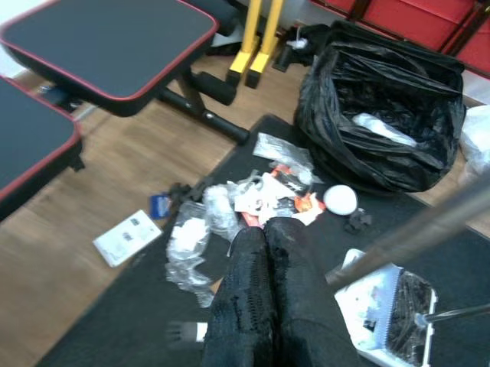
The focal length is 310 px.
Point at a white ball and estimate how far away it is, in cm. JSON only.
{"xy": [340, 199], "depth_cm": 93.8}
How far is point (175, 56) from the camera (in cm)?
53.9
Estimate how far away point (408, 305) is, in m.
0.772
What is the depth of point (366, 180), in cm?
94.0
